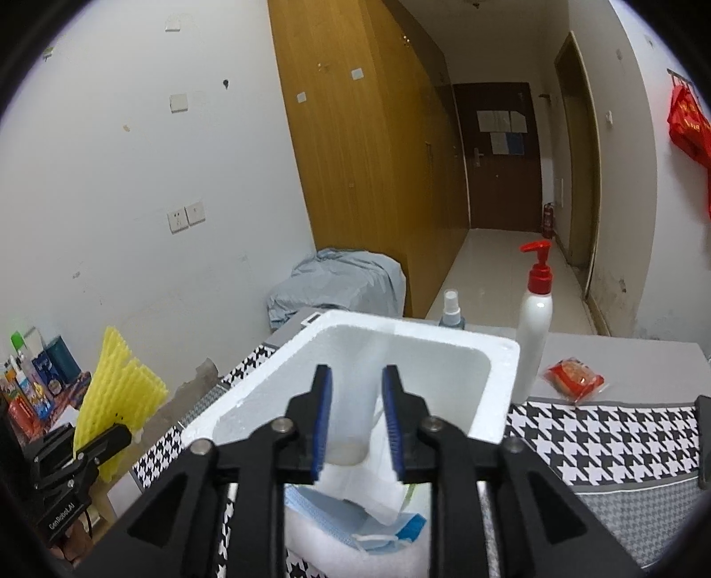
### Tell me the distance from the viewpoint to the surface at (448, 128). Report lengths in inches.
Roughly 87.4 in.

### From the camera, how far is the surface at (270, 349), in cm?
Roughly 50.0 cm.

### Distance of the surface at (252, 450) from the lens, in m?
Roughly 0.065 m.

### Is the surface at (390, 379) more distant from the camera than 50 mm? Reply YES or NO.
YES.

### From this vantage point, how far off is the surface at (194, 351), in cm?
Roughly 102.9 cm.

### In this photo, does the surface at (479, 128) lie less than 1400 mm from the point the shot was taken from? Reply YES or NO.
NO.

